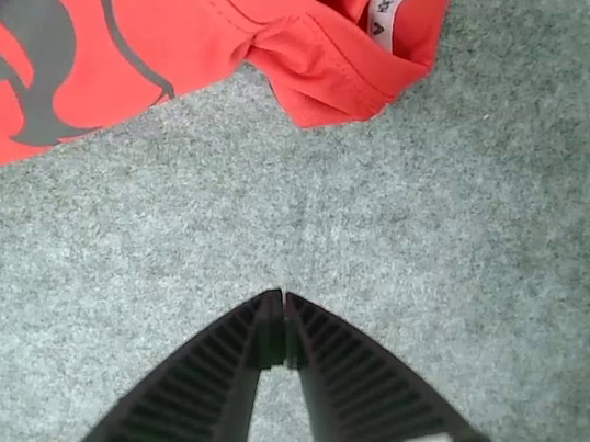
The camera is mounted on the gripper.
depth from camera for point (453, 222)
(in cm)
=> 21.7
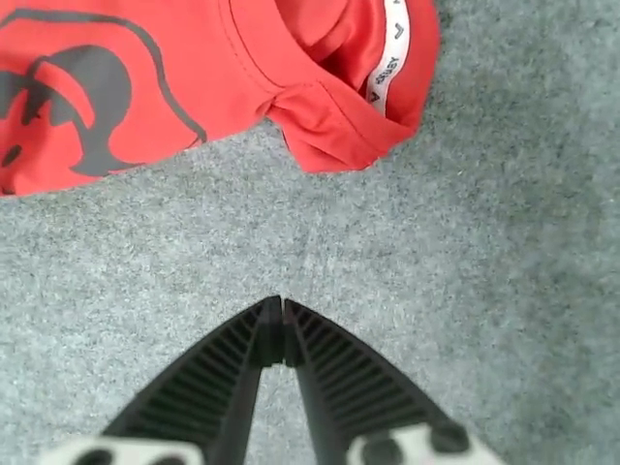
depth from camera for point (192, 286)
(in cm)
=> 23.9
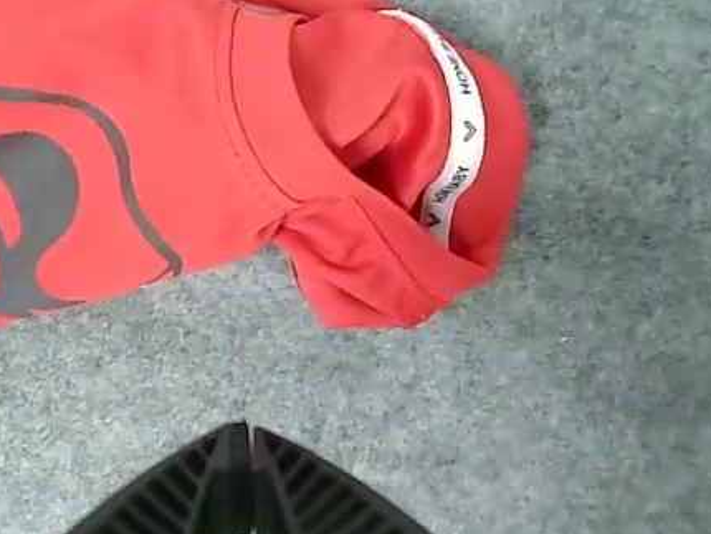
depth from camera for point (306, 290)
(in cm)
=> 23.1
